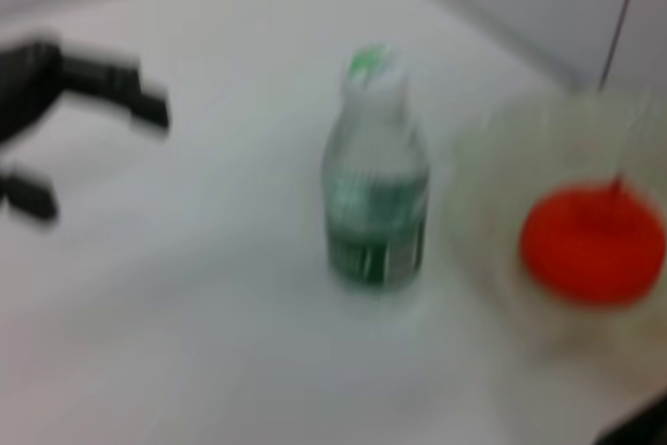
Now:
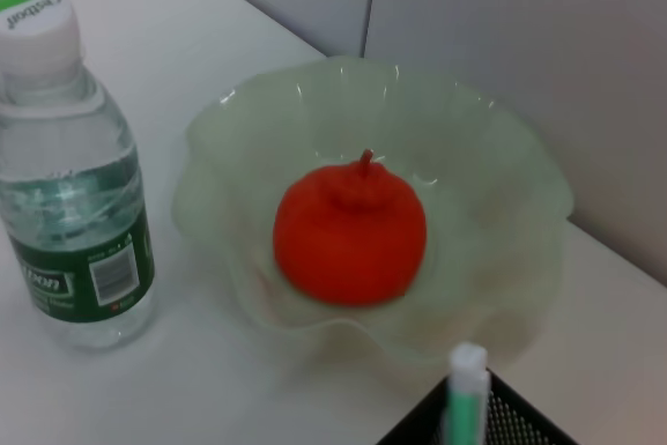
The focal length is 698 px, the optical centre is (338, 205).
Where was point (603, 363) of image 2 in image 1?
out of view
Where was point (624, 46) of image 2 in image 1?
out of view
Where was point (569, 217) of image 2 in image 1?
out of view
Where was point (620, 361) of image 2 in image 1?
out of view
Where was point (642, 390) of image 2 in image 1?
out of view
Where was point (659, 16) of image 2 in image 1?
out of view
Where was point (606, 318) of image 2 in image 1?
out of view
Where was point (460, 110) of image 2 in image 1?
out of view
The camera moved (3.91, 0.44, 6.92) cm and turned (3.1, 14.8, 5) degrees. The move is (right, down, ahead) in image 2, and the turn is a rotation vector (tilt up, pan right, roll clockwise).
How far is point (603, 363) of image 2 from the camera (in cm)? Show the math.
In image 1: out of view, so can't triangulate
Depth ≈ 38.0 cm
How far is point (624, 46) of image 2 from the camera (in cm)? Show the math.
In image 1: out of view, so can't triangulate
Depth ≈ 37.1 cm
